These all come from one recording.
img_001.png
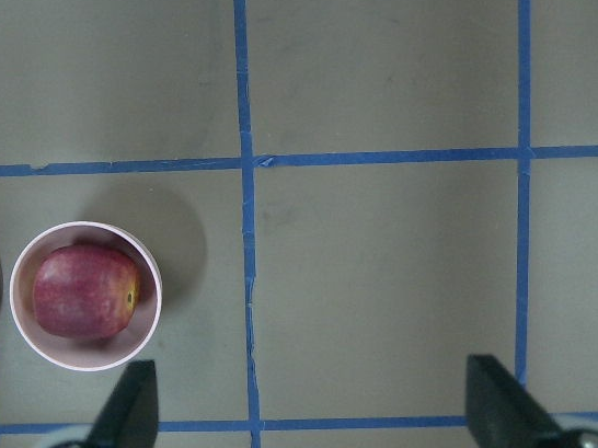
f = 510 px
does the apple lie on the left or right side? left
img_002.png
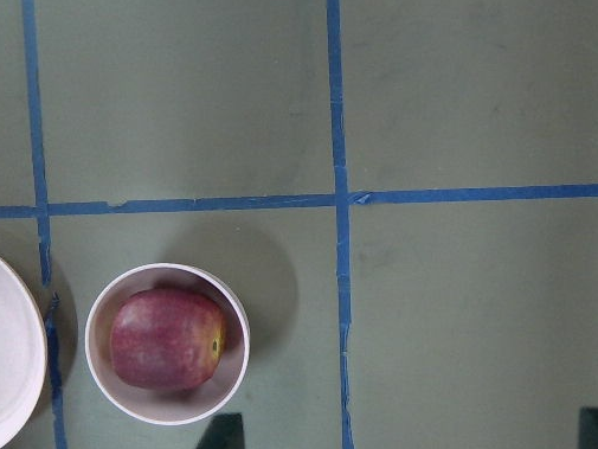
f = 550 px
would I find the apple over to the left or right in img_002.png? left
